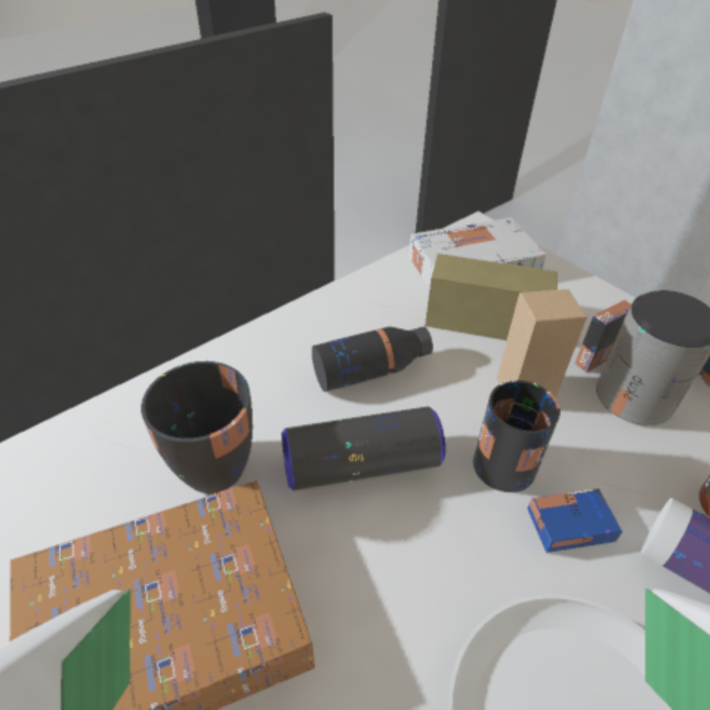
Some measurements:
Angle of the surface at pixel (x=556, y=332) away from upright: 0°
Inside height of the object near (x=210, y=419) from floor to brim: 3.4 in
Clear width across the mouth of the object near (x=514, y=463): 2.0 in
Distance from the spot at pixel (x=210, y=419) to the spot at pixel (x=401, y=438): 6.7 in
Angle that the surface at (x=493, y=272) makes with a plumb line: 90°
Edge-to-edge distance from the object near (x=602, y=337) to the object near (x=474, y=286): 1.5 in
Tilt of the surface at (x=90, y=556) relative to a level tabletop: 0°
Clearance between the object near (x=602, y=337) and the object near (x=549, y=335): 1.7 in
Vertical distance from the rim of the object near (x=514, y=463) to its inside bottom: 3.1 in
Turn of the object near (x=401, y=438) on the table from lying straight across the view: 12°
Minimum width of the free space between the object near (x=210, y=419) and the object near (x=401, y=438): 0.9 in
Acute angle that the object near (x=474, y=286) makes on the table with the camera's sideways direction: 14°
